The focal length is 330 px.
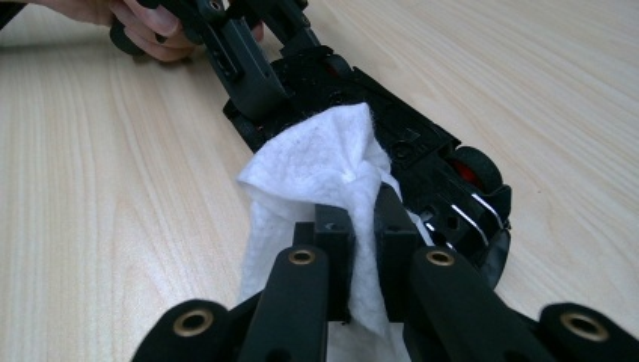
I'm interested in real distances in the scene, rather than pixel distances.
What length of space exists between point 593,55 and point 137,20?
0.311m

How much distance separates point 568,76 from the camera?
0.221 meters

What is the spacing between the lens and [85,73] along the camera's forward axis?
0.750 feet

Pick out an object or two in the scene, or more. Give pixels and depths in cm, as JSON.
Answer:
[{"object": "crumpled white wipe", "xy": [317, 165], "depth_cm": 9.0}, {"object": "toy car", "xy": [407, 151], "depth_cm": 11.1}]

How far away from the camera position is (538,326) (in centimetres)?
5.5

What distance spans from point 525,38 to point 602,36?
0.191 feet

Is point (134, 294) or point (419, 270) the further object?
point (134, 294)

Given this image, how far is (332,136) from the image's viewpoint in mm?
89

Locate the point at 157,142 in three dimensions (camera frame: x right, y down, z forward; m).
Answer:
(-0.092, -0.022, 0.186)

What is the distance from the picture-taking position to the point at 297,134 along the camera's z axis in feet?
0.295

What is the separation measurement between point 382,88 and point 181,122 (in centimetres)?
12.1

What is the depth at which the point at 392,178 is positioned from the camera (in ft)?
0.318

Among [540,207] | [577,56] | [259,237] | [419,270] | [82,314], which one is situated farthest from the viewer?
[577,56]

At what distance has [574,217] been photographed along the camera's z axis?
152 mm

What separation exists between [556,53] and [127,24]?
11.63 inches

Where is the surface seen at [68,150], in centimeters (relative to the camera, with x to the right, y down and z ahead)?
(-14.1, -1.7, 18.3)

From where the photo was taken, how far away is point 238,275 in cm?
13.8

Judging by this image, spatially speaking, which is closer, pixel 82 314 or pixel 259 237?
pixel 259 237
